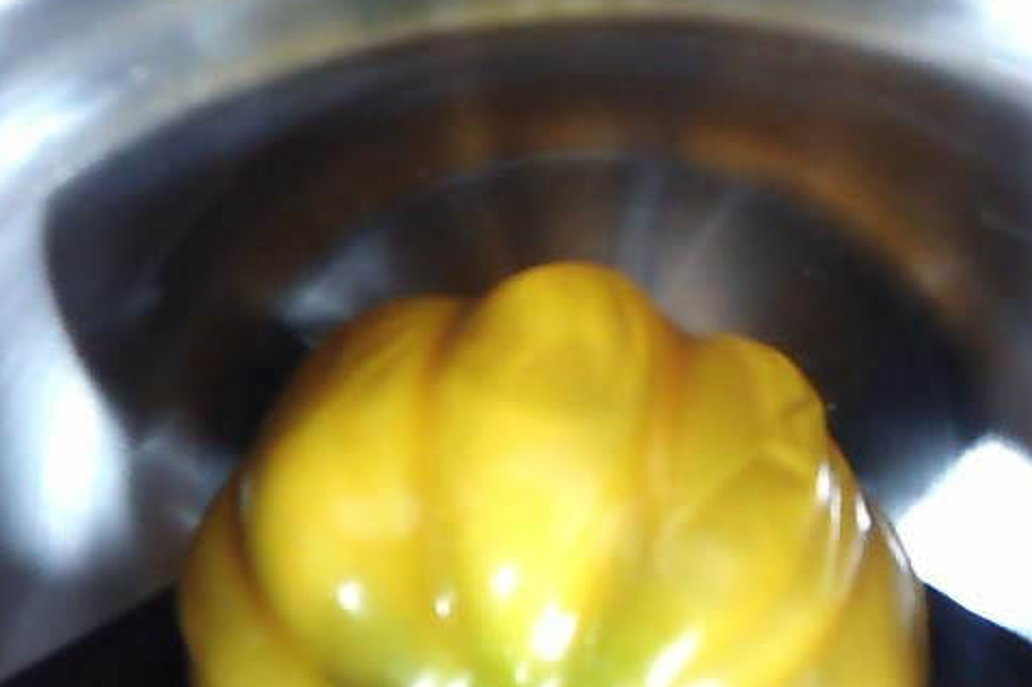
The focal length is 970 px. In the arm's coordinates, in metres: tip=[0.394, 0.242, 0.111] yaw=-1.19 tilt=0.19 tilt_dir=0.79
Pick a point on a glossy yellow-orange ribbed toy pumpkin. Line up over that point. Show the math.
Glossy yellow-orange ribbed toy pumpkin: at (555, 586)
Where the gripper would land: (558, 598)
Gap right in the picture ~ 0.002 m
Gap up in the picture ~ 0.021 m
Picture right, in the arm's axes = (cos(yaw), sin(yaw)) = (cos(-1.19), sin(-1.19)) = (0.372, -0.928)
Picture up, in the arm's axes = (-sin(yaw), cos(yaw)) = (0.928, 0.372)
Move = gap right * picture right + gap up * picture up = 0.002 * (0.372, -0.928) + 0.021 * (0.928, 0.372) = (0.020, 0.006) m
Target = tip + move = (0.394, 0.242) + (0.020, 0.006) = (0.414, 0.248) m
Length of the move = sqrt(0.020**2 + 0.006**2) = 0.021 m
Lined up to begin with (within 0.02 m)? 0.021 >= 0.02, so no
